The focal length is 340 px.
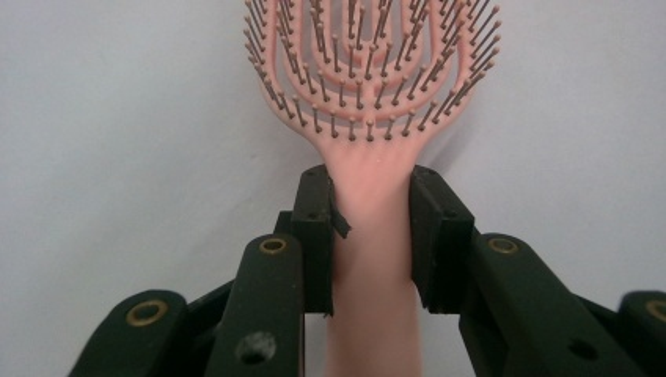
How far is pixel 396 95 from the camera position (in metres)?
0.10

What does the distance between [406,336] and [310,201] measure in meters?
0.05

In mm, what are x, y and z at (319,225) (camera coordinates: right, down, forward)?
(-3, 8, 76)

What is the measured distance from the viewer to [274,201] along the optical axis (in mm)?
131

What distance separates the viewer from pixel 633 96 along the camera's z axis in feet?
0.45

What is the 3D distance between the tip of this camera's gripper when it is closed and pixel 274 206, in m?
0.04

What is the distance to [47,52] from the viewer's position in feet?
0.49

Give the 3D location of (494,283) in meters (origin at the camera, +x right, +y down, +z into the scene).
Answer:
(0.030, 0.018, 0.063)

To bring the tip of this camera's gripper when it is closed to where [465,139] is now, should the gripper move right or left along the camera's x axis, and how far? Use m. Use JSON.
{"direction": "right", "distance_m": 0.043}

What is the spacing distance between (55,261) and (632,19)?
25.4 centimetres

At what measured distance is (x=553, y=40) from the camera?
0.15 m

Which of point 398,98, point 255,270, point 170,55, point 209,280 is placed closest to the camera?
point 255,270

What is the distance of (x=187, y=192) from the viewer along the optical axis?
0.433ft

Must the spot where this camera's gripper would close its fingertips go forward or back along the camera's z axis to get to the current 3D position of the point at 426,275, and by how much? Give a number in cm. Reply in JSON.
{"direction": "back", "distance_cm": 2.9}

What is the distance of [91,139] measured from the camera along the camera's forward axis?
139mm

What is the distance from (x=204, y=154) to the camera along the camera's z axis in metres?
0.14

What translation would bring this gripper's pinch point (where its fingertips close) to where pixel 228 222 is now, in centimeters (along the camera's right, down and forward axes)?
(-5.0, 0.6, 1.6)

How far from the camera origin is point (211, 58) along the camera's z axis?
0.15 metres

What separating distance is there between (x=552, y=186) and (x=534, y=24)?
0.07m

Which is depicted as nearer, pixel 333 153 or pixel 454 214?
pixel 454 214

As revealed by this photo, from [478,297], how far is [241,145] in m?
0.10

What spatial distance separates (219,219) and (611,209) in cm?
14.7

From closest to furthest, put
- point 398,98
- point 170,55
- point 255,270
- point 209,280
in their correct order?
1. point 255,270
2. point 398,98
3. point 209,280
4. point 170,55

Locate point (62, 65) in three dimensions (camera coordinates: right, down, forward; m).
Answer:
(-0.119, -0.054, 0.149)

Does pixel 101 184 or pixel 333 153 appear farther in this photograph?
pixel 101 184

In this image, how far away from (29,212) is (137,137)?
0.161 feet

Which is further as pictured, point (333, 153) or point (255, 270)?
point (333, 153)
